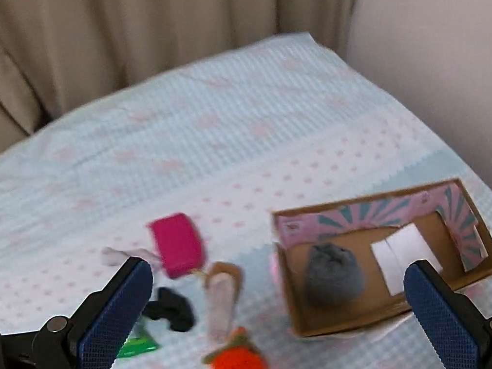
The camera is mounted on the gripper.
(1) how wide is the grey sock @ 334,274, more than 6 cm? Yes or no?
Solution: Yes.
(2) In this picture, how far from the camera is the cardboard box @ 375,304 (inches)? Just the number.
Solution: 16.5
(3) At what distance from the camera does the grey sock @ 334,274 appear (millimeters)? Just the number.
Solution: 386
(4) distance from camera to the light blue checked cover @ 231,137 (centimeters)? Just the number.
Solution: 63.2
